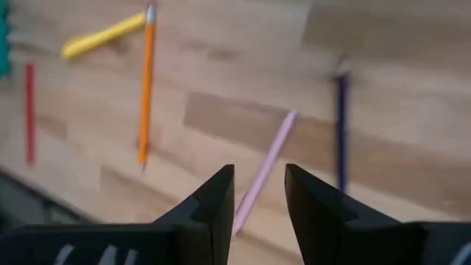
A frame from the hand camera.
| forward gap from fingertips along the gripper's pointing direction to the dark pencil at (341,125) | 9.3 cm |
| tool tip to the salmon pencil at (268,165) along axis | 10.7 cm |
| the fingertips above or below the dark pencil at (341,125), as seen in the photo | below |
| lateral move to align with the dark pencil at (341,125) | 7.4 cm to the right |
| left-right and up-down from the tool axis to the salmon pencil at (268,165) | 1.6 cm to the right and 5.4 cm down |
